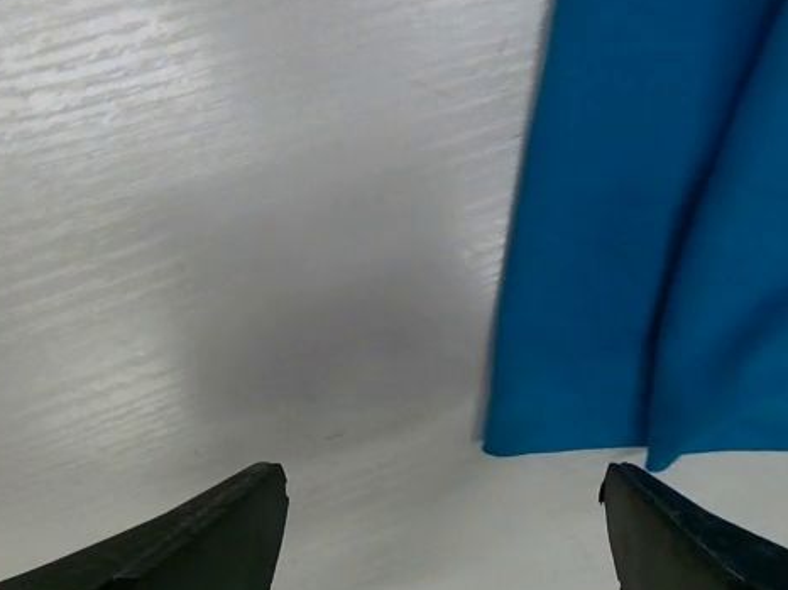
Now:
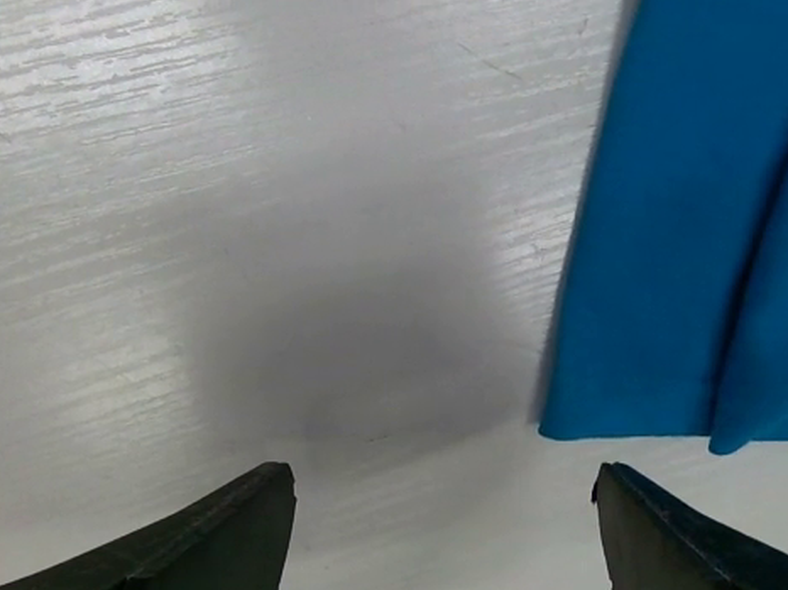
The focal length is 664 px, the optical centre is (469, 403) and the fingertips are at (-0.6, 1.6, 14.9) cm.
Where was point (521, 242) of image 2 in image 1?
[460, 246]
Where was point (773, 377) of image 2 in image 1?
[698, 396]
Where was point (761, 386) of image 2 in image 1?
[688, 404]
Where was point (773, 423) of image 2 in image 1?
[703, 437]
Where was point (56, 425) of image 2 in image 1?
[32, 432]
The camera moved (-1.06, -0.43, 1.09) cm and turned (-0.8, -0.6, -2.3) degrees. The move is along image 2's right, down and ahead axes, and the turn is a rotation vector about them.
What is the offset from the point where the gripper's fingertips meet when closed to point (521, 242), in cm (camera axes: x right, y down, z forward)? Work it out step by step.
In image 1: (460, 246)
Lens distortion: small
With the camera's turn undone = (460, 246) rotated by (0.8, 0.6, 2.3) degrees = (473, 236)
Disparity in x = 473 - 521 = -48 px
Pixels from centre = 473 - 469 = 4 px
Depth = (focal length · move right - pixels from centre · move ahead) / disparity = (664 · (-1.06) - 4 · 1.09) / (-48) = (-703.84 - 4.36) / (-48) = -708.2 / (-48) = 14.8 cm
Right of the camera = (x - centre x) · depth / focal length = (521 - 469) · 14.8 / 664 = 1.2 cm
Down from the camera = (y - centre y) · depth / focal length = (242 - 403) · 14.8 / 664 = -3.6 cm
From the fingertips = (right, down, depth) - fingertips = (1.2, -3.6, 14.8) - (-0.6, 1.6, 14.9) = (1.8, -5.2, -0.1) cm
Would closing now pinch that exact spot? no
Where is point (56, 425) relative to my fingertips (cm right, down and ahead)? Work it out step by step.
In image 1: (32, 432)
Lens distortion: small
With the camera's turn undone = (32, 432) rotated by (0.8, 0.6, 2.3) degrees = (41, 405)
Disparity in y = 405 - 425 = -20 px
Pixels from centre = 405 - 403 = 2 px
Depth = (focal length · move down - pixels from centre · move ahead) / disparity = (664 · (-0.43) - 2 · 1.09) / (-20) = (-285.52 - 2.18) / (-20) = -287.7 / (-20) = 14.4 cm
Right of the camera = (x - centre x) · depth / focal length = (56 - 469) · 14.4 / 664 = -9.0 cm
Down from the camera = (y - centre y) · depth / focal length = (425 - 403) · 14.4 / 664 = 0.5 cm
From the fingertips = (right, down, depth) - fingertips = (-9.0, 0.5, 14.4) - (-0.6, 1.6, 14.9) = (-8.4, -1.1, -0.5) cm
Would closing now pinch that exact spot? no
